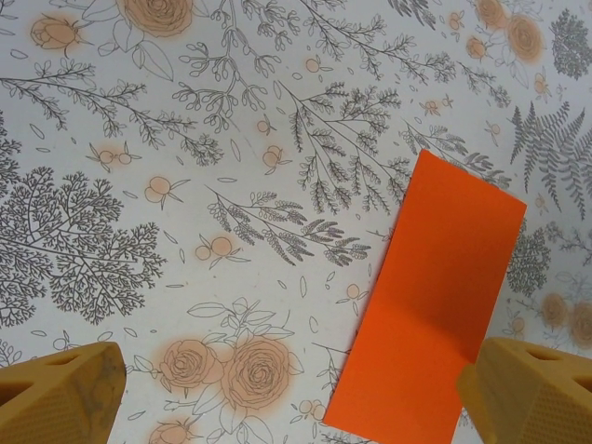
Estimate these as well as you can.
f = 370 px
- which of the point at <487, 301> and the point at <345, 407> does the camera see from farther away
- The point at <487, 301>
- For this image, is the point at <212, 121> less than 0.3 m away from the camera? Return a boolean.
- True
- Using depth, how far is the point at <487, 301> from the point at <246, 178> (m)? A rough figure will do.
- 0.20 m
- What's the distance to the point at <246, 178> from the camera position (m)? A rough figure will do.
- 0.22 m
- Depth to the point at <444, 293>, please. (Unit: m) A rough figure will do.
- 0.26 m
- Is the point at <162, 60> at less than 0.1 m from the camera? Return a boolean.
- False
